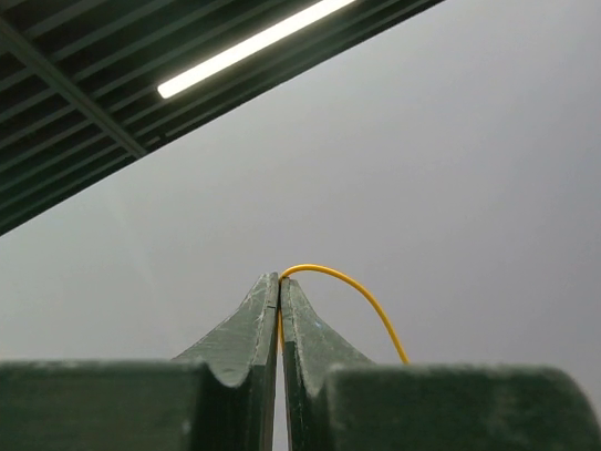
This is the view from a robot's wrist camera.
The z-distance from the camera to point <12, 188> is 228.9cm.
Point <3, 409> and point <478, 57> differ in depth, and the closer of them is point <3, 409>.
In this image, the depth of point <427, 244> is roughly 54.5cm.
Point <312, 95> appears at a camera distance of 61.0cm.
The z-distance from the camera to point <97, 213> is 58.9cm.
